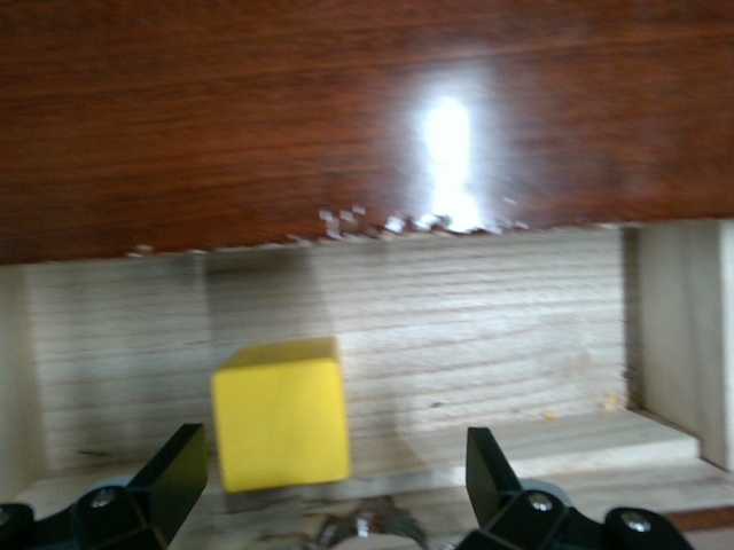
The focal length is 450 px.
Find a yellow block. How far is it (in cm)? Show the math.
Pixel: (279, 394)
Endpoints: (216, 421), (344, 408)
Size in pixels = sqrt((344 - 216)**2 + (421 - 408)**2) = 129 px
Real size ~ 5.0 cm
Depth = focal length * real size / size in pixels = 450 * 5.0 / 129 = 17.4 cm
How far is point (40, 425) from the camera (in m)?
0.208
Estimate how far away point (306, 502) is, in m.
0.180
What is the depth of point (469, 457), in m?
0.141
